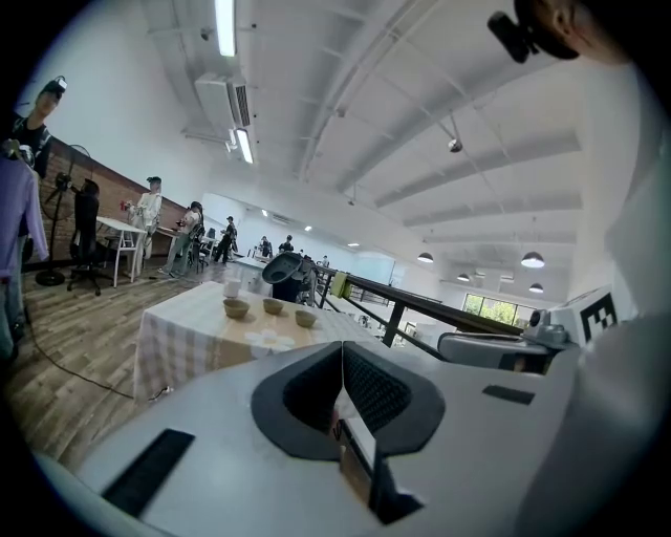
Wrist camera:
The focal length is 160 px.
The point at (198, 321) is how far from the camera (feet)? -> 1.3
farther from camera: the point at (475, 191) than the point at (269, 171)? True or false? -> false
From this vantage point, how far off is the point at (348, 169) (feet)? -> 11.9
